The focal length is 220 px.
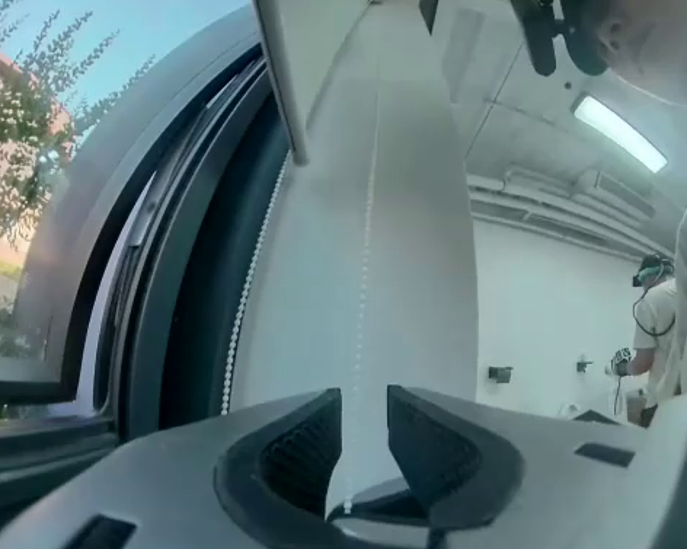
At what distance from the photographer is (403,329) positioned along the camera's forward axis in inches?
7.40

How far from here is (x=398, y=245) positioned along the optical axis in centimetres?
21.4

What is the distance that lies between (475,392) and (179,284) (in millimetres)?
272

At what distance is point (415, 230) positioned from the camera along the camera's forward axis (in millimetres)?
218

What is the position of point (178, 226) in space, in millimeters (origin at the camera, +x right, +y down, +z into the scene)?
(-132, -39, 154)

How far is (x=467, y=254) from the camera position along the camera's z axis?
20.6 cm

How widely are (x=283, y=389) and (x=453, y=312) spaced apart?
0.564 ft

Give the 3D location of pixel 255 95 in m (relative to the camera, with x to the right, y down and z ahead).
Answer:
(-0.107, -0.212, 0.214)

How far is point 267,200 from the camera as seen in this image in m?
0.22

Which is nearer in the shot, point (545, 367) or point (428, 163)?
point (428, 163)

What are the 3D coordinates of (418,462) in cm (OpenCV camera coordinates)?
(3.2, 8.3, 7.5)

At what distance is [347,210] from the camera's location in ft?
0.76

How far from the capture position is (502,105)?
3.727 feet

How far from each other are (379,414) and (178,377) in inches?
6.87

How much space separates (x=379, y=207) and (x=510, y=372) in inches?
80.54

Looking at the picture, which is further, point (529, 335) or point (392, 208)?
point (529, 335)

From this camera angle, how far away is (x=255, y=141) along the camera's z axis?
0.736 ft

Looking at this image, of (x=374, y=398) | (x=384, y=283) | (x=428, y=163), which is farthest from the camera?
(x=428, y=163)

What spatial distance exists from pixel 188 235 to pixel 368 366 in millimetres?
191

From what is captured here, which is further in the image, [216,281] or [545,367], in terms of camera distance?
[545,367]

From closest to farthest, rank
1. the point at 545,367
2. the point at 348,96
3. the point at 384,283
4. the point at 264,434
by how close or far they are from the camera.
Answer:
the point at 264,434 → the point at 384,283 → the point at 348,96 → the point at 545,367

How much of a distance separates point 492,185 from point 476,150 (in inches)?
14.05

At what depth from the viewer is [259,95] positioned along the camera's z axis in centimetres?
22.1
